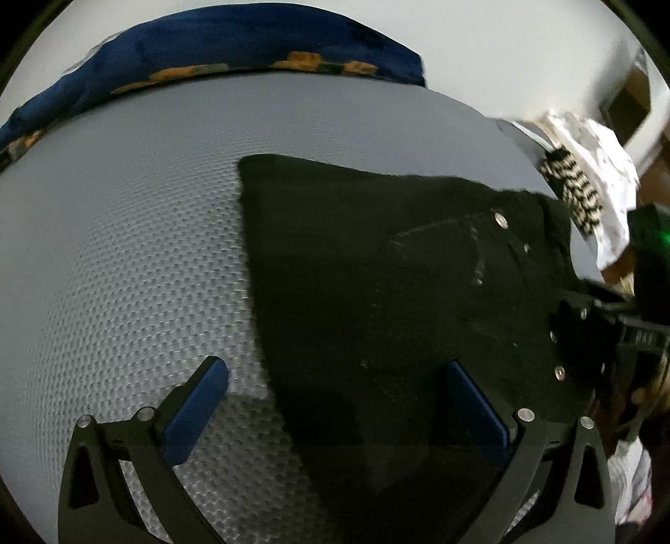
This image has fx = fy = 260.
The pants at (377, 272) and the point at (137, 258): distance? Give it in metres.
0.136 m

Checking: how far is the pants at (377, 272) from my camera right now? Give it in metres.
0.111 m

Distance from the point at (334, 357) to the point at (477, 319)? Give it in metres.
0.074 m

